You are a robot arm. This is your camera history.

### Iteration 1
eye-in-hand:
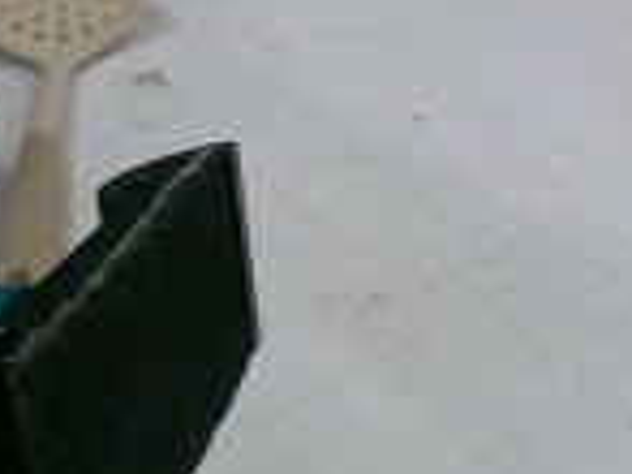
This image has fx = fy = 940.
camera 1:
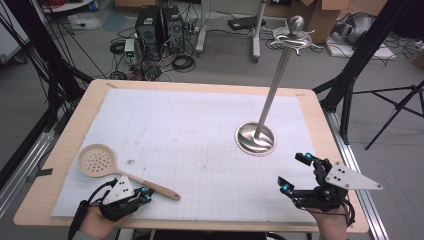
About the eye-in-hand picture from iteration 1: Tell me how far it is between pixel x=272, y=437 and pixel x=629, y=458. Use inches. 4.4

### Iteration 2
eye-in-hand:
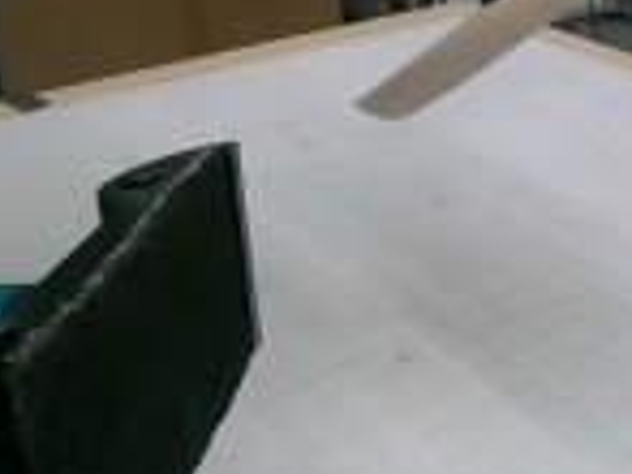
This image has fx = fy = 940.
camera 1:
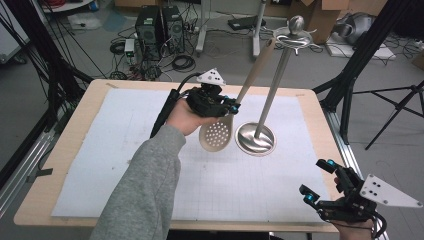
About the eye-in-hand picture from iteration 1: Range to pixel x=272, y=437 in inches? 12.3
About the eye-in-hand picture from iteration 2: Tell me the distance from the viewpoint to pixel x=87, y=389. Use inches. 2.9

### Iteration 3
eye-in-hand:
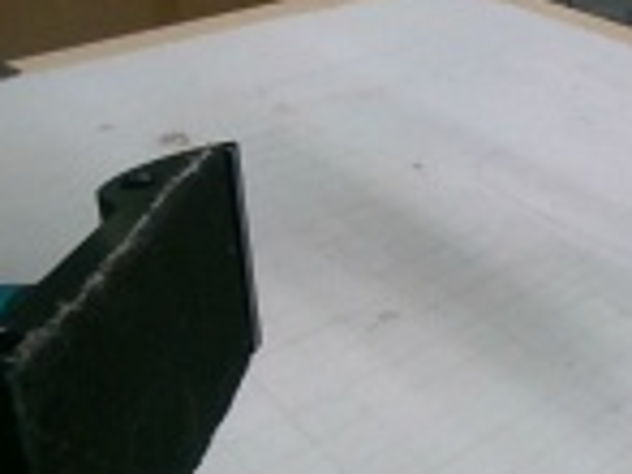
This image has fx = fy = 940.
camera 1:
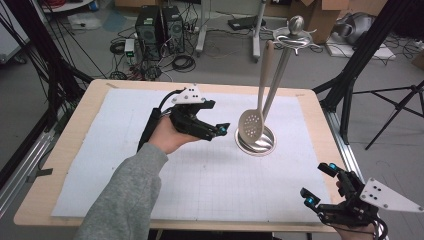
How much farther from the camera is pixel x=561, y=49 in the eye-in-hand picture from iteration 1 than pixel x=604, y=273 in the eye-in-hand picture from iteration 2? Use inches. 3.4
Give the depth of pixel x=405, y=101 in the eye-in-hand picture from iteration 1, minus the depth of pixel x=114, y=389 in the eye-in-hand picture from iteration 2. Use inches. 16.4
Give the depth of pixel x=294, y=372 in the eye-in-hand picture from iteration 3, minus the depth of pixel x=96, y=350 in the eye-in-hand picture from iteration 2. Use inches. 12.4
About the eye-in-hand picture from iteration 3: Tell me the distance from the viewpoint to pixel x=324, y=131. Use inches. 23.2
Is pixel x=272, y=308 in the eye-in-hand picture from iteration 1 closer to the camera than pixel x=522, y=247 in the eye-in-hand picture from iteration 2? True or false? true
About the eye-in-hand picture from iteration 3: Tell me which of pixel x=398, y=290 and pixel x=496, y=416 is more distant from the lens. pixel x=398, y=290
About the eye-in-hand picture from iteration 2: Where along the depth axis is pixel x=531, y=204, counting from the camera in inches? 20.4
